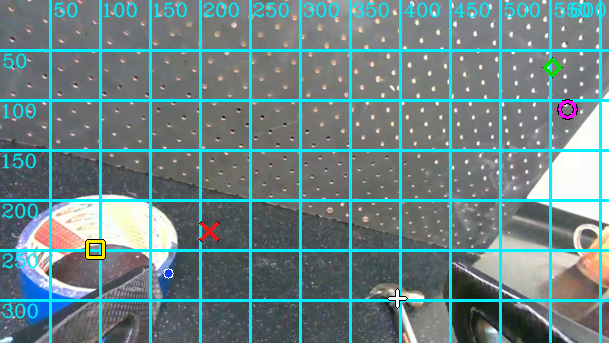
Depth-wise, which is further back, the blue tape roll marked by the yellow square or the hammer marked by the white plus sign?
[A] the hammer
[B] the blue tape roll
A

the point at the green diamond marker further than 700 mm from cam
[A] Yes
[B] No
B

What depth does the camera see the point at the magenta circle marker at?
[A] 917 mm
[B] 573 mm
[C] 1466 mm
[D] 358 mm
D

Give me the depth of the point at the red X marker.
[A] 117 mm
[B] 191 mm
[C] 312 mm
C

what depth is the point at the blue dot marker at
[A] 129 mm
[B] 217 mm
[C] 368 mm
B

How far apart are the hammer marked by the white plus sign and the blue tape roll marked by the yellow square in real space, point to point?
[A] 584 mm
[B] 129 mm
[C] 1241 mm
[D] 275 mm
D

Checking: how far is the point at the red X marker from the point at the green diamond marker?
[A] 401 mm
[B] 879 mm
A

